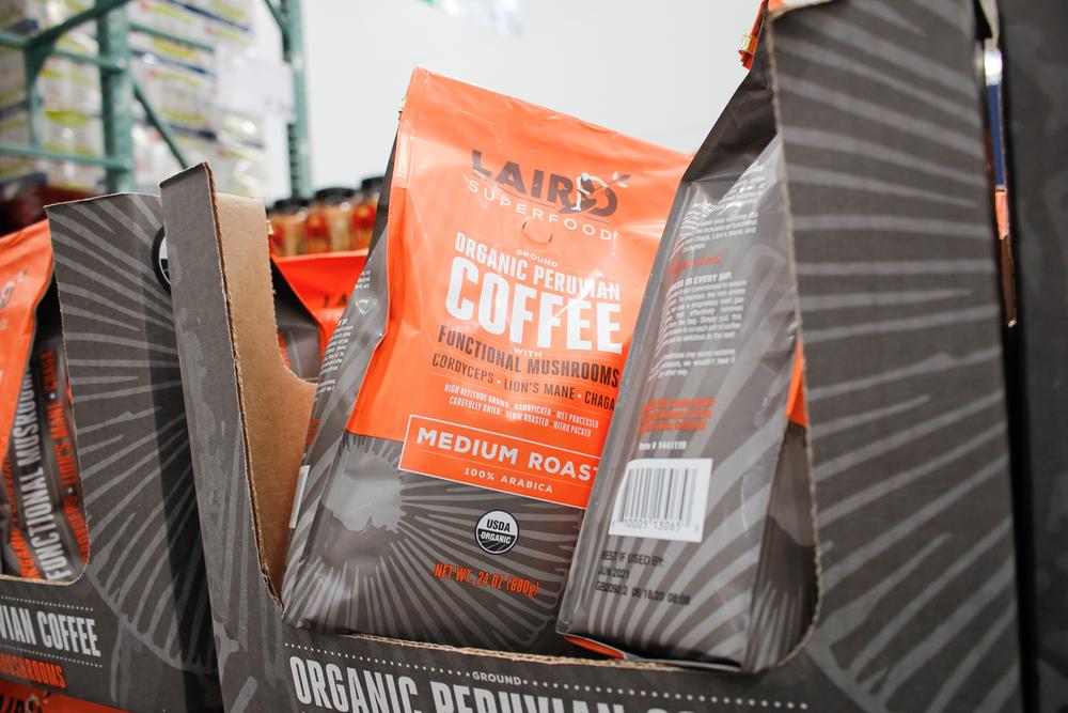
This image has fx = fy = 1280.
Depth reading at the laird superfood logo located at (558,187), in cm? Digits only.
64
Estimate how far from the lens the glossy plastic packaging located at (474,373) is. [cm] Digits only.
57
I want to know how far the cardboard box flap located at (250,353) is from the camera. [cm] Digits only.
63
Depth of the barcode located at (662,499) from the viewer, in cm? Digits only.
48
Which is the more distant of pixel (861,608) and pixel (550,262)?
pixel (550,262)
